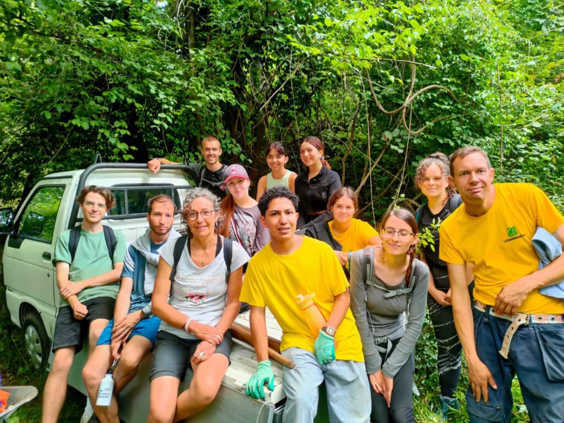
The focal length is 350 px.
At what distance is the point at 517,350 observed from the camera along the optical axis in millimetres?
1901

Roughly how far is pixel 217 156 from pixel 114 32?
2415 mm

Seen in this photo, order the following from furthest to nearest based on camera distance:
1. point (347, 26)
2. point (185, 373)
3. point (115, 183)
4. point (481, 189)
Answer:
1. point (347, 26)
2. point (115, 183)
3. point (185, 373)
4. point (481, 189)

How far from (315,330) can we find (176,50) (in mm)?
5881

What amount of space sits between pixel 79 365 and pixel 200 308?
4.81 feet

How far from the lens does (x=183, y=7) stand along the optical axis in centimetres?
634

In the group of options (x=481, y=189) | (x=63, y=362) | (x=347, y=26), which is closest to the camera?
(x=481, y=189)

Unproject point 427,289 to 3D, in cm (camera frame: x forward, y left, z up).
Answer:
(249, -104, -56)

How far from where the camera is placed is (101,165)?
3391mm

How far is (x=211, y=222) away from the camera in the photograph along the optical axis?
8.64 ft

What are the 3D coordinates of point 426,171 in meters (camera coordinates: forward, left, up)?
(2.95, -1.22, 0.34)

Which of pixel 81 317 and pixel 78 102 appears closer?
pixel 81 317

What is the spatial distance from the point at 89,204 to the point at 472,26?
18.1ft

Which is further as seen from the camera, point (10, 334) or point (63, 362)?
point (10, 334)

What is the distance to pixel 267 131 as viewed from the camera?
651cm

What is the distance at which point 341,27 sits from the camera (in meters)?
4.51

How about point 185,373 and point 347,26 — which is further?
point 347,26

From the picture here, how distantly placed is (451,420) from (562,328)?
55.0 inches

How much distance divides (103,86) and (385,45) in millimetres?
4414

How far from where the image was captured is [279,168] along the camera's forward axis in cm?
393

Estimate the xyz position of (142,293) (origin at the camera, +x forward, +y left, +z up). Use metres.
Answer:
(2.93, 1.17, -0.69)

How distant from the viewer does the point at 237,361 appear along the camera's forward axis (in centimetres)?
241

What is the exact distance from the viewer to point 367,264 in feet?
7.98
